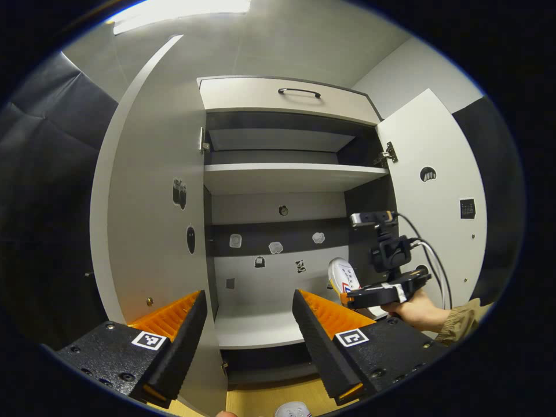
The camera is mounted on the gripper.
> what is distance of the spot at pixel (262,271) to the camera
The depth is 582 mm.
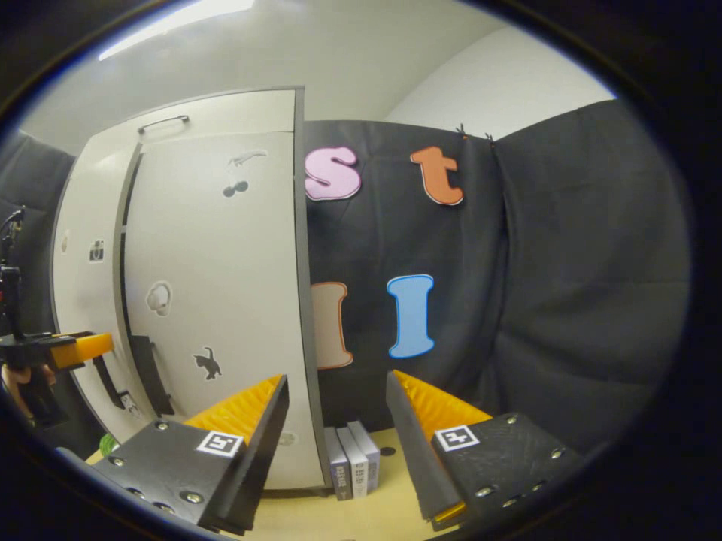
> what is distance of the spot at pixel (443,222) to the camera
The depth is 752 mm.
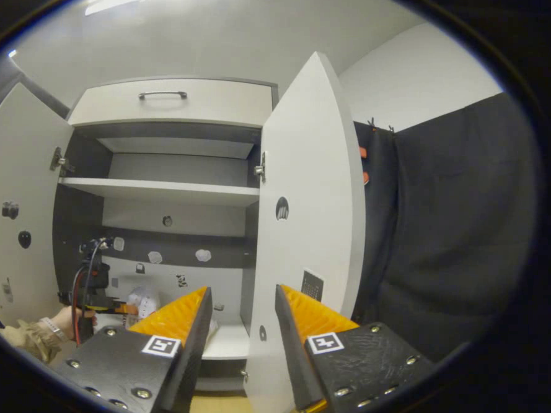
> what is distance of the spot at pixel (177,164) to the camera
The depth is 586 mm.
